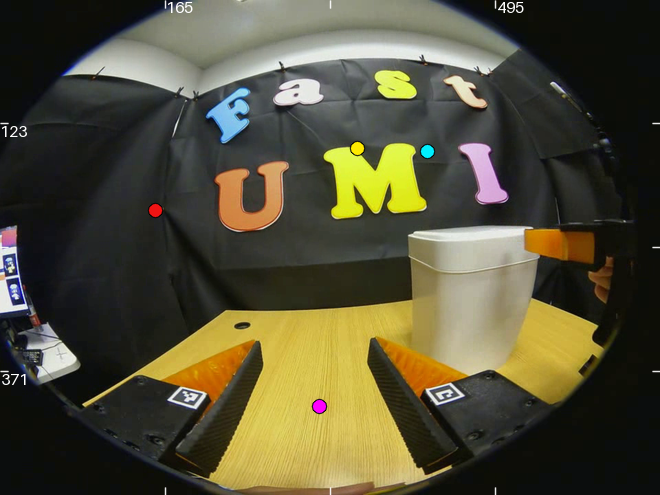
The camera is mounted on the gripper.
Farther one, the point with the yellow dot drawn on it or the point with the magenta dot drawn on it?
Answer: point with the yellow dot drawn on it
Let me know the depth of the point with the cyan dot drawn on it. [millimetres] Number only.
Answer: 702
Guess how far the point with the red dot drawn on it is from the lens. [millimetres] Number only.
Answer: 627
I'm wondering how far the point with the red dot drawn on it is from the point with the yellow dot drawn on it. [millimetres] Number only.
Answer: 803
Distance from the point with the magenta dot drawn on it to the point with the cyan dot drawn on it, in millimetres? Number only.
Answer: 908
